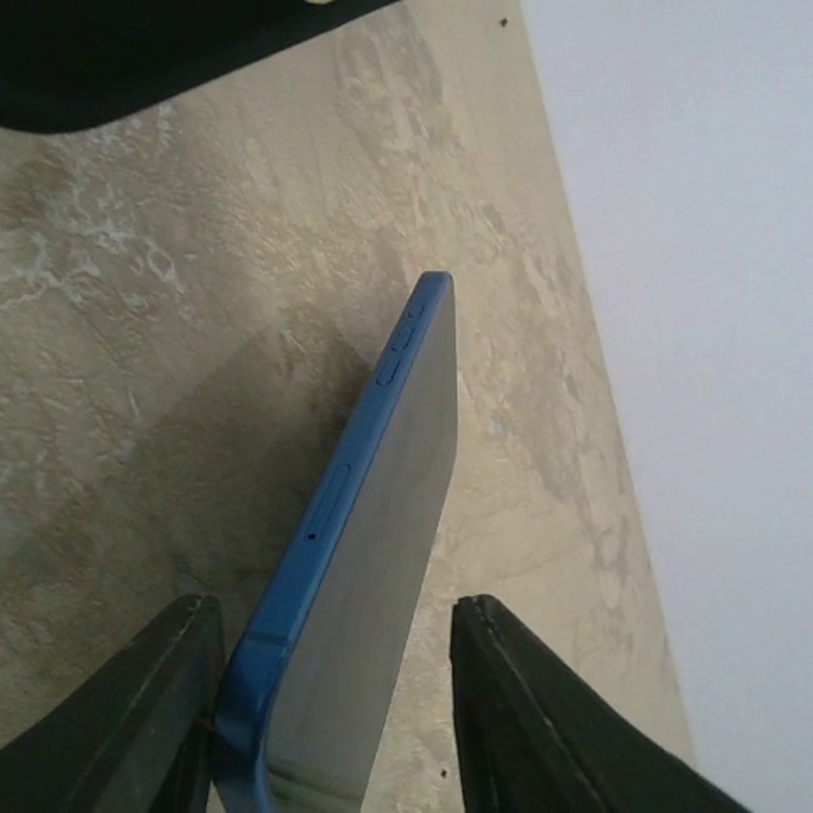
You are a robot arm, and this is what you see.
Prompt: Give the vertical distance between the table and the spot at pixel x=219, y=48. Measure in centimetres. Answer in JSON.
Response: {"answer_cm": 7.3}

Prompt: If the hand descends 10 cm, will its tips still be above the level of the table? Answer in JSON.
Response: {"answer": false}

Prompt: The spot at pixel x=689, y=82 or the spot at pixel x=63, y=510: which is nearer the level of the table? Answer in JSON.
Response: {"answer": "spot at pixel x=63, y=510"}

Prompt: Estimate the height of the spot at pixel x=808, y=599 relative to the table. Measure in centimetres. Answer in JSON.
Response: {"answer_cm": 9.0}

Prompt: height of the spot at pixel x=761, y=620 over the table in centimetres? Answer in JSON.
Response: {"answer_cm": 6.2}

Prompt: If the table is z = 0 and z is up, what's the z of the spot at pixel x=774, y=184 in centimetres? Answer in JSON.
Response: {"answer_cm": 10.3}

